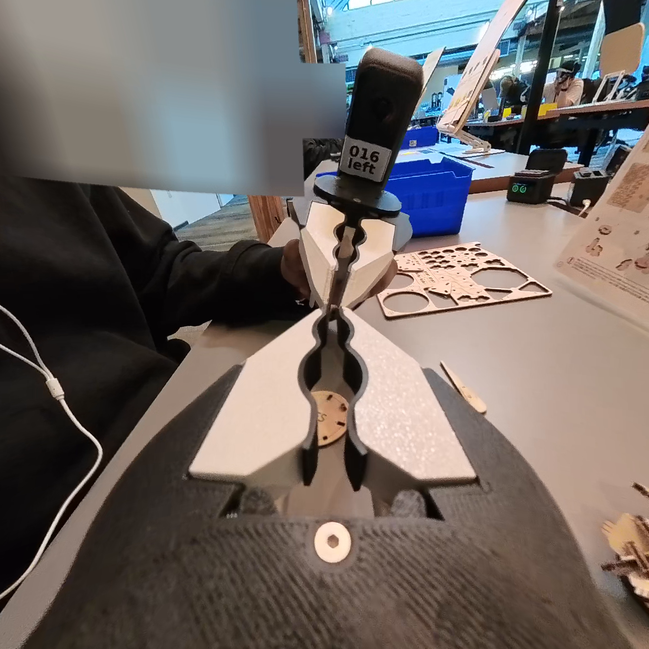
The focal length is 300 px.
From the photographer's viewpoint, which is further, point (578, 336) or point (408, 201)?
point (408, 201)

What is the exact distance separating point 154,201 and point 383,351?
14.756 ft

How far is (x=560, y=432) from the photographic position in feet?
0.614

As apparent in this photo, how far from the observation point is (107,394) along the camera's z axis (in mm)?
259

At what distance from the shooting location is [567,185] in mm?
702

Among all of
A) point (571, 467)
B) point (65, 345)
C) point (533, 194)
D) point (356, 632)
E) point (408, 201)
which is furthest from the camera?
point (533, 194)

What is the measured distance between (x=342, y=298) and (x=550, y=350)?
212 mm

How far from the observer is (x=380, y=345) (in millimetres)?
104

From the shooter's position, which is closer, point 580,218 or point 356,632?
point 356,632

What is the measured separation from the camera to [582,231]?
320mm

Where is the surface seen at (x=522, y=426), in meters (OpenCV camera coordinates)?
(0.134, 0.069, 0.195)

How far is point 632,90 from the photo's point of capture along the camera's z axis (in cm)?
199.7

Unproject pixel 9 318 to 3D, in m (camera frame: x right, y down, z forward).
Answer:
(-0.225, -0.004, 0.222)

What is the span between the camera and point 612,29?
1.913 m

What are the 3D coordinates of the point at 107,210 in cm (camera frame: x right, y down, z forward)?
(-23.7, -12.5, 34.2)

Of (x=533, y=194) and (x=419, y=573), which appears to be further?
(x=533, y=194)

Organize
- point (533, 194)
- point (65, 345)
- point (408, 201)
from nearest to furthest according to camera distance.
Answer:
point (65, 345), point (408, 201), point (533, 194)

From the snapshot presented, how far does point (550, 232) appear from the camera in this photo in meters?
0.475

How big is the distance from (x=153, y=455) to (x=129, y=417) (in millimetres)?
243

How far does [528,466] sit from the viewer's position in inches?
2.48

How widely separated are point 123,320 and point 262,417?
31.4cm

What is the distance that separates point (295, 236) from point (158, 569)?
0.651 m

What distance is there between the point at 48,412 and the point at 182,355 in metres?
0.158
